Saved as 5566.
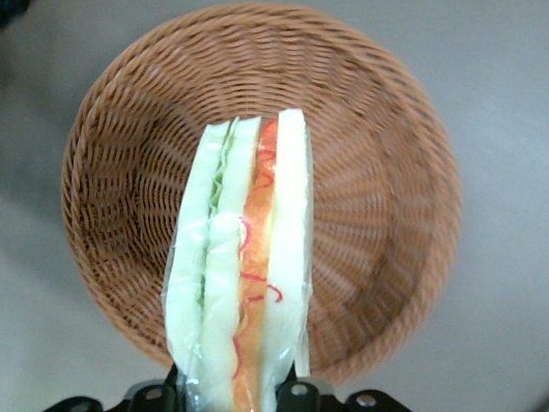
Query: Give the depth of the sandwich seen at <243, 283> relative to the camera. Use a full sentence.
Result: The sandwich seen at <243, 283> appears at a camera distance of 128 millimetres.
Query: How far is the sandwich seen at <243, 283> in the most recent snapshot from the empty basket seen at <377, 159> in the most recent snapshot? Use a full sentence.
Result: Measured in 3D, the distance from the sandwich seen at <243, 283> in the most recent snapshot to the empty basket seen at <377, 159> in the most recent snapshot is 217 millimetres.
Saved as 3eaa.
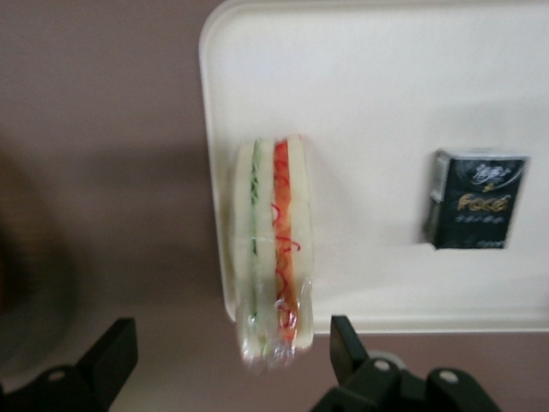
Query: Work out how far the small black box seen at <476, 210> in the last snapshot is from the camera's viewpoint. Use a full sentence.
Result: Measured from the camera, the small black box seen at <476, 210> in the last snapshot is 241 millimetres away.
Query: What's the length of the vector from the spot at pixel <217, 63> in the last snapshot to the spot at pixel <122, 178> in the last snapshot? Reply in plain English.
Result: Straight-line distance, the spot at pixel <217, 63> in the last snapshot to the spot at pixel <122, 178> in the last snapshot: 118 millimetres.
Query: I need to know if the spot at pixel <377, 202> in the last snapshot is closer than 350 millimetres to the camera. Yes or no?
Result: yes
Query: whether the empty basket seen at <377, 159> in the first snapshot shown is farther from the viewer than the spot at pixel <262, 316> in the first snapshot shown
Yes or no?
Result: yes
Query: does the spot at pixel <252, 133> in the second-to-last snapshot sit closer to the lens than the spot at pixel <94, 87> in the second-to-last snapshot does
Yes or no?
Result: yes
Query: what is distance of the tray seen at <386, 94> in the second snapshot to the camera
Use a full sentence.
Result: The tray seen at <386, 94> in the second snapshot has a depth from the camera of 239 millimetres.
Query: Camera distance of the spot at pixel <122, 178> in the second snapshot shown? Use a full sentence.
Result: The camera sees the spot at pixel <122, 178> in the second snapshot shown at a depth of 268 millimetres.
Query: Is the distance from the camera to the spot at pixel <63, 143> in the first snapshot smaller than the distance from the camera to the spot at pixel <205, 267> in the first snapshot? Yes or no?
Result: no
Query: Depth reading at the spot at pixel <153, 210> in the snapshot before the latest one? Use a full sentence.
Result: The depth of the spot at pixel <153, 210> in the snapshot before the latest one is 346 millimetres.
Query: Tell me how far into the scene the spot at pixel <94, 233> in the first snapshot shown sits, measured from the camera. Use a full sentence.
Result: The depth of the spot at pixel <94, 233> in the first snapshot shown is 324 millimetres.
